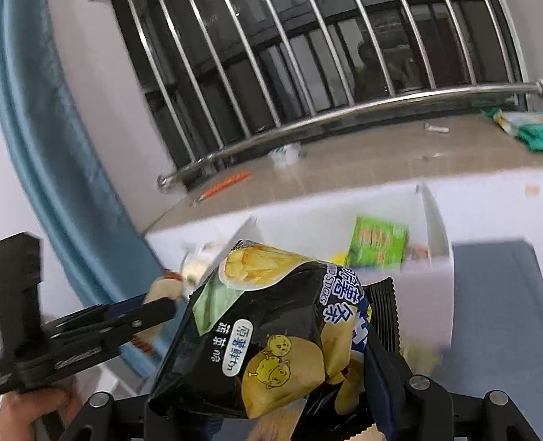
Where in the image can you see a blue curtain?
(53, 136)

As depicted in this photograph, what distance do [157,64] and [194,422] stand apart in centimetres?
114.7

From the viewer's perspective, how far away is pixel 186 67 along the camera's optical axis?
89.0 centimetres

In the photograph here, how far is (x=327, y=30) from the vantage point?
26.11 inches

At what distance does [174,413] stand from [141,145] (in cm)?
93.2

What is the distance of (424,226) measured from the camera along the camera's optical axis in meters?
0.376

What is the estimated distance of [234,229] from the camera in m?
0.568

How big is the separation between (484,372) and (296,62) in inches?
33.93

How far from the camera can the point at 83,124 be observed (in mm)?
580

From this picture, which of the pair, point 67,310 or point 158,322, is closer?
point 158,322

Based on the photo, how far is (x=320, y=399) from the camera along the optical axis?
0.079 m

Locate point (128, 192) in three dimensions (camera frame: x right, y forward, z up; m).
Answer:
(-0.438, 0.769, 0.095)

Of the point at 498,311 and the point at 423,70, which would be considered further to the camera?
the point at 423,70

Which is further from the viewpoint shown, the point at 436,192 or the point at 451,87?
the point at 451,87

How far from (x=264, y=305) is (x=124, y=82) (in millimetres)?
1002

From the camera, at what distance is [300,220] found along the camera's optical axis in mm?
452

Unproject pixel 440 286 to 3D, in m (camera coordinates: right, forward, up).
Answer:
(0.148, 0.206, -0.055)

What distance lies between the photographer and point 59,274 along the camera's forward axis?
2.598ft
